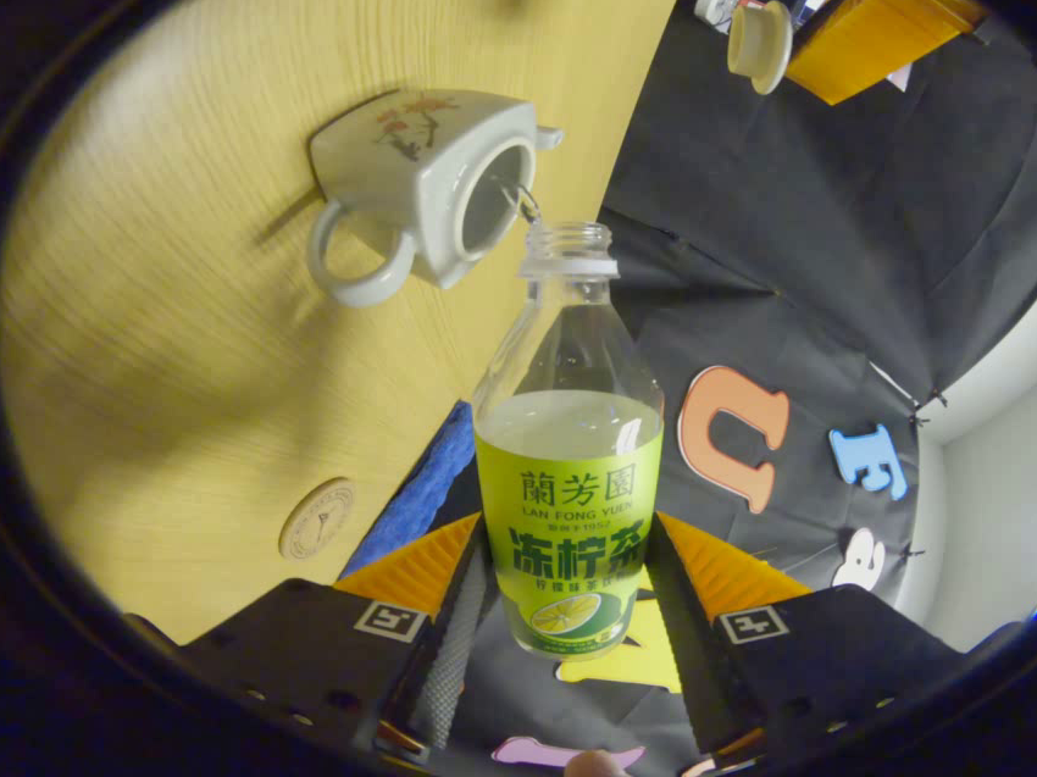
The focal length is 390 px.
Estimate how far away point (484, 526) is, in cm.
12.7
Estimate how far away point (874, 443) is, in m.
0.945
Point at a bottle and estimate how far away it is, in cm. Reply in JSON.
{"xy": [569, 397], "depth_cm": 10.0}
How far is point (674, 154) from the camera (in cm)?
81.8
